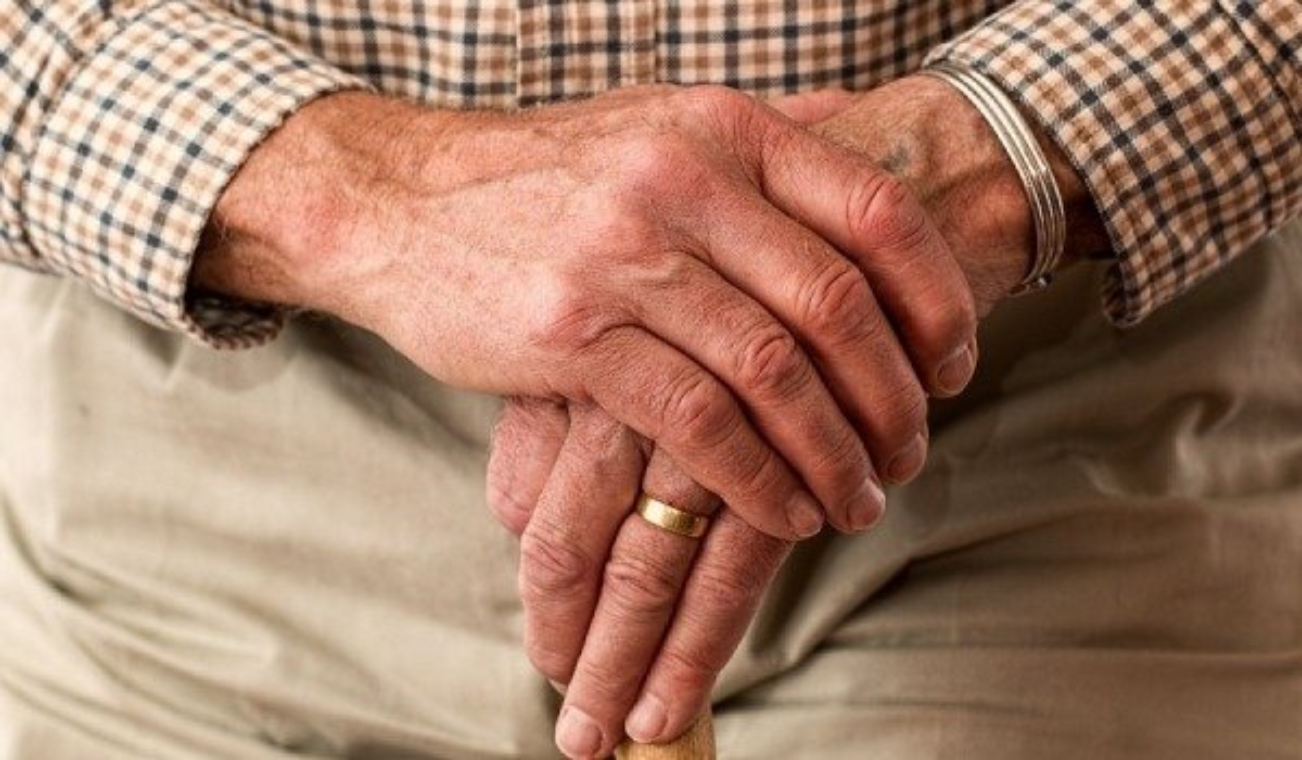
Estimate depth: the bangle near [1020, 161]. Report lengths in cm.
About 82.3 cm.
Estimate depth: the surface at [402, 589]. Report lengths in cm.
About 91.6 cm.
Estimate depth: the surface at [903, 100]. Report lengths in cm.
About 82.9 cm.
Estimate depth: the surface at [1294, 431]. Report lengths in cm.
About 92.4 cm.
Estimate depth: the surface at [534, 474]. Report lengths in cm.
About 83.1 cm.
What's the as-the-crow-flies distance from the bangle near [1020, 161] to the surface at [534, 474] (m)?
About 0.159 m.
